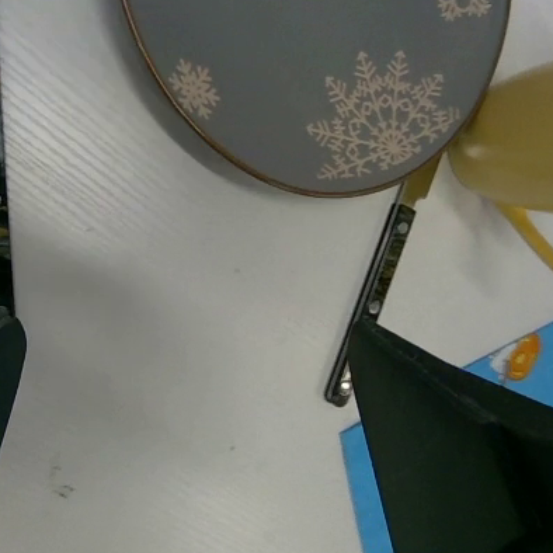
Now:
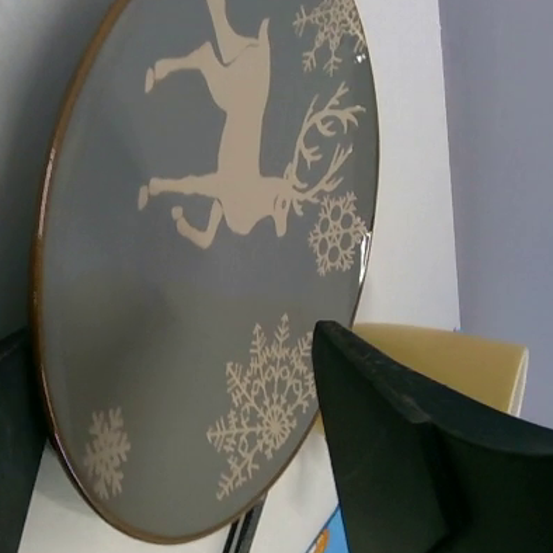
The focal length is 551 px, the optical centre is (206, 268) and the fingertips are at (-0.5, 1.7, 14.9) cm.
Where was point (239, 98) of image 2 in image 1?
out of view
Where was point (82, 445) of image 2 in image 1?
[168, 69]
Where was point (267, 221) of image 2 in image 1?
out of view
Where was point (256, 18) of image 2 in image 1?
out of view
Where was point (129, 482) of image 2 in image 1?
[217, 119]
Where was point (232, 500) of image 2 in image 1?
[335, 183]
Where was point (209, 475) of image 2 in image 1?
[309, 157]
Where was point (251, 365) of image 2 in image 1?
[359, 87]
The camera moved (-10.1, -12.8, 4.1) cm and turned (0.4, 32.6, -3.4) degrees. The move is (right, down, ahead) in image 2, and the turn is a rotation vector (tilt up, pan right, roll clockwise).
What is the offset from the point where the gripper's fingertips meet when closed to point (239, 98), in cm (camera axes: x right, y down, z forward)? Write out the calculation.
Same point in image 1: out of view, so can't triangulate
Estimated depth ≈ 19.0 cm
Right of the camera = (x - centre x) · depth / focal length = (239 - 206) · 19.0 / 551 = 1.1 cm
Down from the camera = (y - centre y) · depth / focal length = (98 - 268) · 19.0 / 551 = -5.9 cm
From the fingertips = (right, down, depth) - fingertips = (1.1, -5.9, 19.0) - (-0.5, 1.7, 14.9) = (1.6, -7.6, 4.1) cm
Would closing now pinch that exact spot? no
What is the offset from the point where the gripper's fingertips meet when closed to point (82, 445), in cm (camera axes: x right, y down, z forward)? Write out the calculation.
Same point in image 1: (168, 69)
Lens distortion: small
With the camera's turn undone = (168, 69) rotated by (-0.4, -32.6, 3.4) degrees = (-185, 14)
Parallax in y = 14 - 445 = -431 px
Pixels from centre = 14 - 268 = -254 px
Depth = (focal length · move down - pixels from centre · move ahead) / parallax = (551 · (-12.8) - (-254) · 4.1) / (-431) = (-7052.8 - (-1041.4)) / (-431) = -6011.4 / (-431) = 13.9 cm
Right of the camera = (x - centre x) · depth / focal length = (82 - 206) · 13.9 / 551 = -3.1 cm
Down from the camera = (y - centre y) · depth / focal length = (445 - 268) · 13.9 / 551 = 4.5 cm
From the fingertips = (right, down, depth) - fingertips = (-3.1, 4.5, 13.9) - (-0.5, 1.7, 14.9) = (-2.6, 2.8, -1.0) cm
Would closing now pinch that exact spot? maybe
